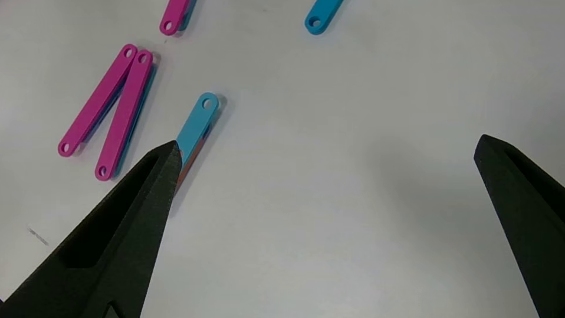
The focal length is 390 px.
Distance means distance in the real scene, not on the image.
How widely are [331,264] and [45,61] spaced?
1.265 feet

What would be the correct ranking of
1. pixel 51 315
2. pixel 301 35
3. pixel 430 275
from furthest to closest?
pixel 301 35, pixel 430 275, pixel 51 315

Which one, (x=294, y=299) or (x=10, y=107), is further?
(x=10, y=107)

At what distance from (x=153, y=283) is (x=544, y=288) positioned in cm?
30.6

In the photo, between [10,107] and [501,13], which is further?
[10,107]

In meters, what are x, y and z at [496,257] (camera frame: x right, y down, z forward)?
(0.139, 0.064, 0.241)

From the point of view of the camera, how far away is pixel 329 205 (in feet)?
0.946

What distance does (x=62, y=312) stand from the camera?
0.071 metres

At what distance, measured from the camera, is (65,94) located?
41.6cm

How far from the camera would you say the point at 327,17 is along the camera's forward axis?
1.028 ft

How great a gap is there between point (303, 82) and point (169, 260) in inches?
7.36

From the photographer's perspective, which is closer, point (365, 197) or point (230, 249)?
point (365, 197)

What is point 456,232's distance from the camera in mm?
253

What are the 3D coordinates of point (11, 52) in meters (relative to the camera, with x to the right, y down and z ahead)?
(-0.317, -0.124, 0.463)

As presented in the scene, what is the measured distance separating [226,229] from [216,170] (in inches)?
2.02

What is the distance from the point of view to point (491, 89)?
26.4cm

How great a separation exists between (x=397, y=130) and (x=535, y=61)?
4.06 inches

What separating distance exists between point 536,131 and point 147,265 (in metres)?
0.257

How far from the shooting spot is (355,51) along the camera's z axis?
307mm

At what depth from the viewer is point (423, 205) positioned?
0.866ft

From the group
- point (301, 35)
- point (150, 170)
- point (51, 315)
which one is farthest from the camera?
point (301, 35)

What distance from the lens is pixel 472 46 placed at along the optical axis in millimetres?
275

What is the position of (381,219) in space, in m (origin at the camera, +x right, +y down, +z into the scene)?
(0.072, 0.044, 0.272)
